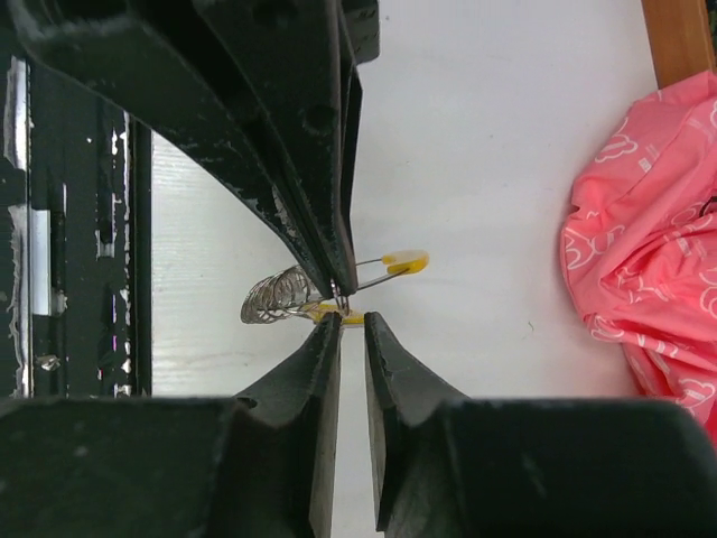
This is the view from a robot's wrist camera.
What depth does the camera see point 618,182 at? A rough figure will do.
Approximately 36 centimetres.

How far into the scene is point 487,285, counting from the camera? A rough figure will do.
Approximately 37 centimetres.

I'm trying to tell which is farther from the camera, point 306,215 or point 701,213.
Point 701,213.

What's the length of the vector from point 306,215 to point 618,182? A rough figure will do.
Approximately 33 centimetres.

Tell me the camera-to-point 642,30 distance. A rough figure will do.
Approximately 41 centimetres.

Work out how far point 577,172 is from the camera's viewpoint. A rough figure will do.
Approximately 39 centimetres.

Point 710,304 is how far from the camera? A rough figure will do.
Approximately 36 centimetres.

